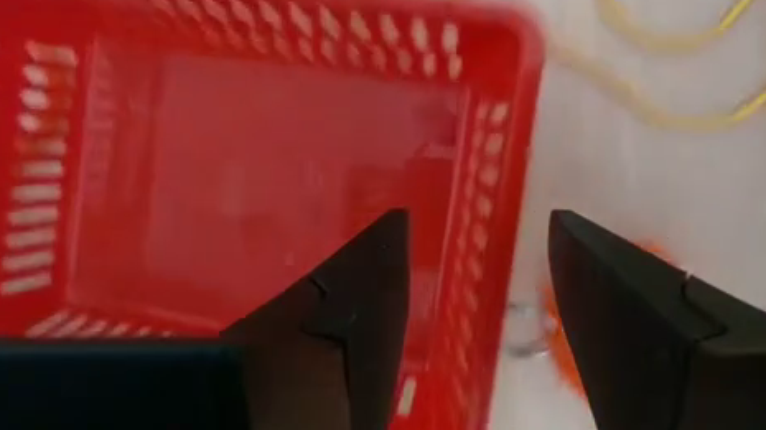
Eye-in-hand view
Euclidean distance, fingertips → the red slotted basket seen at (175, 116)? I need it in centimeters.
11.3 cm
